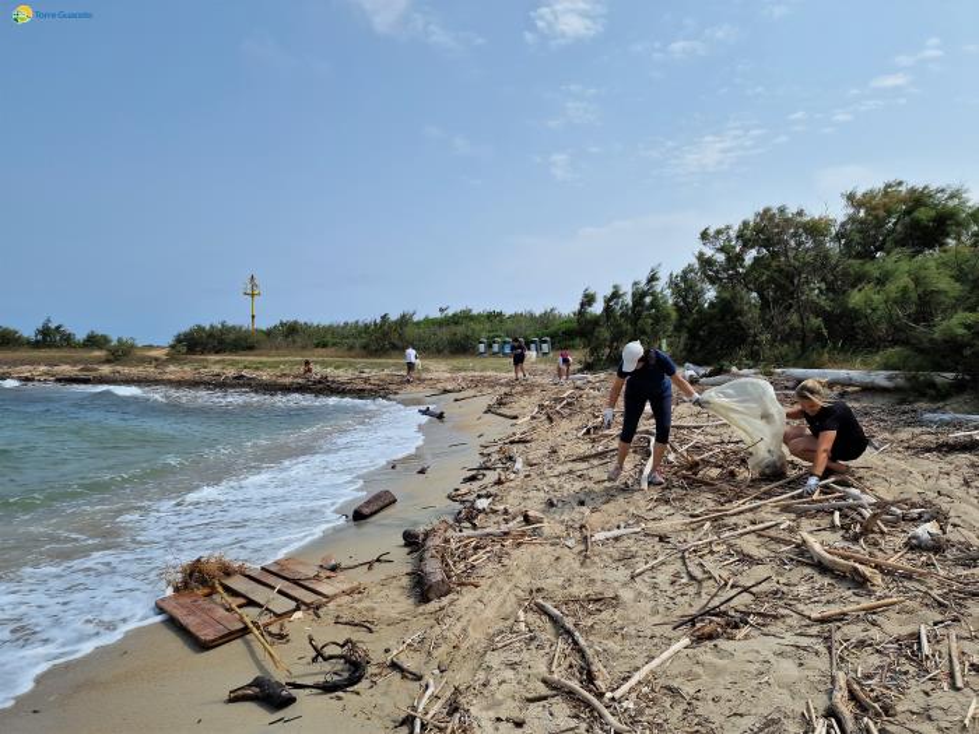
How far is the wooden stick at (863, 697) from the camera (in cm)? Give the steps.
Edge pixels: (846, 678), (883, 717)
Physical span: about 27.4 cm
Apparent span = sqrt((883 - 846)^2 + (717 - 678)^2) = 54 px
Focal length: about 620 px
Distance = focal length * physical span / apparent span = 620 * 27.4 / 54 = 314.6 cm
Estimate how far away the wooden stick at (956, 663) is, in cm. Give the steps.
Edge pixels: (951, 630), (958, 689)
Physical span: about 32.0 cm
Apparent span = sqrt((958 - 951)^2 + (689 - 630)^2) = 59 px
Distance = focal length * physical span / apparent span = 620 * 32.0 / 59 = 336.3 cm
